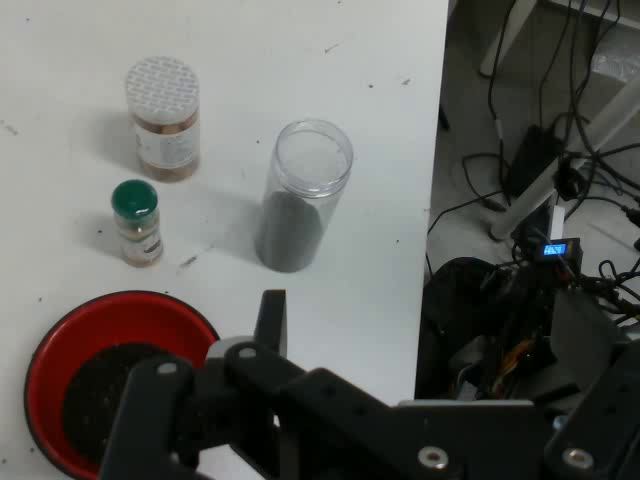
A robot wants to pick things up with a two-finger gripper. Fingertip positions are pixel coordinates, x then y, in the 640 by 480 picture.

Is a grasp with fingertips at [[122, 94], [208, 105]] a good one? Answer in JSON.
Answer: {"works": true}

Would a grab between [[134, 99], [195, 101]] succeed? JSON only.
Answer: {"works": false, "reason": "too_narrow"}

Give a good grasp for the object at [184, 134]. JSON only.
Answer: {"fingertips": [[116, 108], [210, 104]]}

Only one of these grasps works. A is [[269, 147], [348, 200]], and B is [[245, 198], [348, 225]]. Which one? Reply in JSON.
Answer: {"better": "A", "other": "slips"}

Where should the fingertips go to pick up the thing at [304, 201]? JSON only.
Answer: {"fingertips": [[259, 158], [357, 188]]}

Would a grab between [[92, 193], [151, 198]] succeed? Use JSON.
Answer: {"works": false, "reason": "finger_hits_object"}

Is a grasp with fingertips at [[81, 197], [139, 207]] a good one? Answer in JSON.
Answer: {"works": false, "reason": "finger_hits_object"}

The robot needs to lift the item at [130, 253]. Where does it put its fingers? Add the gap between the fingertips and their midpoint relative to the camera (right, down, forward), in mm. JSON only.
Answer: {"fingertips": [[102, 223], [172, 209]], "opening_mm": 59, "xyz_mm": [-160, -20, 532]}

